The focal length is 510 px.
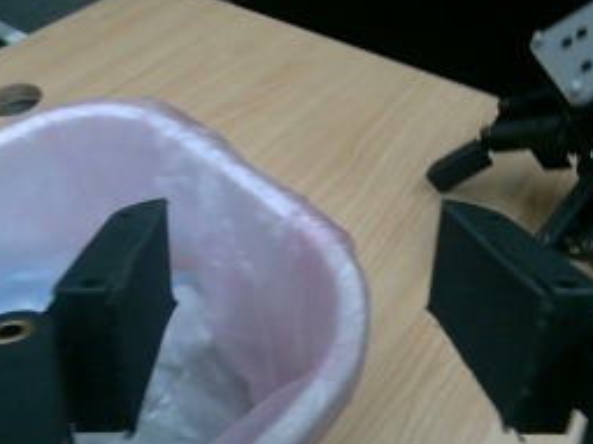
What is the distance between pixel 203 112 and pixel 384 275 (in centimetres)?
20.7

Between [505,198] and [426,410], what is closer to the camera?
[426,410]

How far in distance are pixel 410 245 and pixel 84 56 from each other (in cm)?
35.3

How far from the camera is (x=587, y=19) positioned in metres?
0.255

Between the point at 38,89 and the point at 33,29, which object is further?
the point at 33,29

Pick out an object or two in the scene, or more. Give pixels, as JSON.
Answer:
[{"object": "small bin", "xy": [282, 242]}]

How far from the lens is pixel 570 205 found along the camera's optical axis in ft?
0.922

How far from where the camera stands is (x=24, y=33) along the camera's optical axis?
179.4cm

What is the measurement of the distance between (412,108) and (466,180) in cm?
8.9

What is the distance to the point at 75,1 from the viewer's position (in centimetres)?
196.7

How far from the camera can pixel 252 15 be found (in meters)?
0.532

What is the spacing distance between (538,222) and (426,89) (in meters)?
0.160

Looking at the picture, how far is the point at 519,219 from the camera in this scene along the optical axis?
351 mm

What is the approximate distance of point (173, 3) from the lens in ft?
1.797

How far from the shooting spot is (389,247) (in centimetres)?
32.8

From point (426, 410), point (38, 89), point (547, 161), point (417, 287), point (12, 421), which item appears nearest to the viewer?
point (12, 421)

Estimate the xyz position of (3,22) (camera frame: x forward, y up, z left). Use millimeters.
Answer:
(1844, 758, 1109)

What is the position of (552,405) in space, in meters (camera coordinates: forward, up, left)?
(0.080, -0.028, -0.039)
